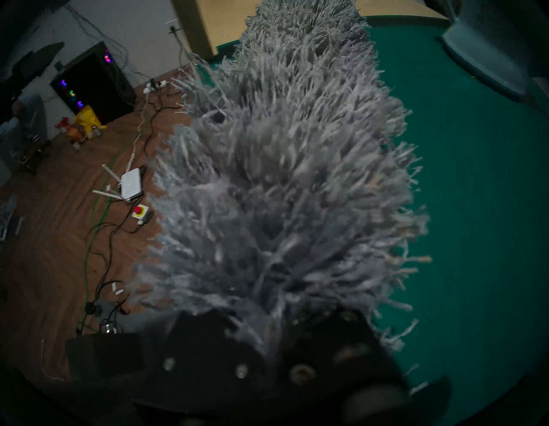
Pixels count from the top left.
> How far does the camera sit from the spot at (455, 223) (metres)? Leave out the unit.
0.120
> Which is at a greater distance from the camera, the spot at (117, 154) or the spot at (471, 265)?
spot at (117, 154)
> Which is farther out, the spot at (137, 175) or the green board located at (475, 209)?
spot at (137, 175)
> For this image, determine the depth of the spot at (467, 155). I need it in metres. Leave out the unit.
0.142
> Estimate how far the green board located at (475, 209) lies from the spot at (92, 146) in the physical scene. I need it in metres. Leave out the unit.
2.047
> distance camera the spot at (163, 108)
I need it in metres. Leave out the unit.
1.489
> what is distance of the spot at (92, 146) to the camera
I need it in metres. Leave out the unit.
1.395
